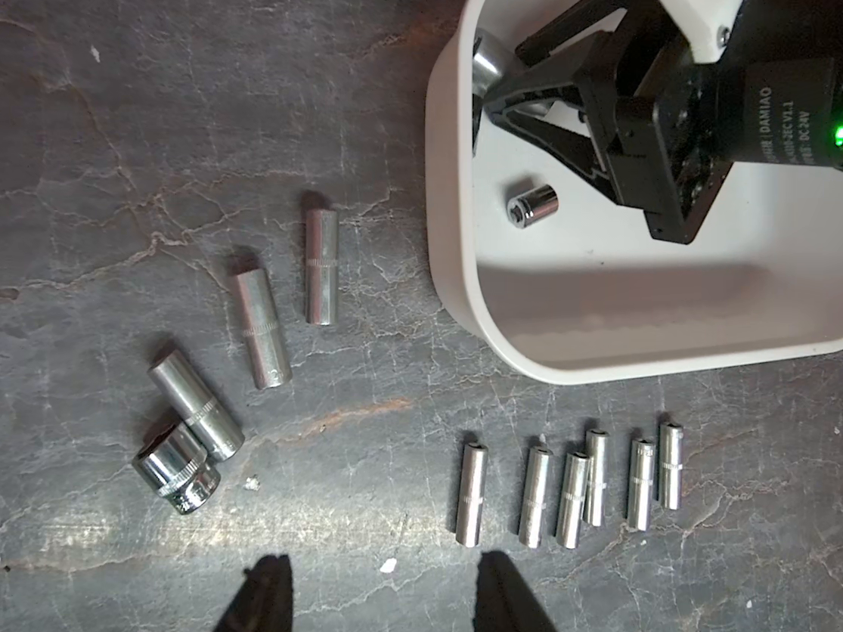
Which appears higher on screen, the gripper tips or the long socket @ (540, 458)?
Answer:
the long socket @ (540, 458)
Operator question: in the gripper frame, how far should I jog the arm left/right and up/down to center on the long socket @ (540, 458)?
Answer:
84 mm right, 107 mm down
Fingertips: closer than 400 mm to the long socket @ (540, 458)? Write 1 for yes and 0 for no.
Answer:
1
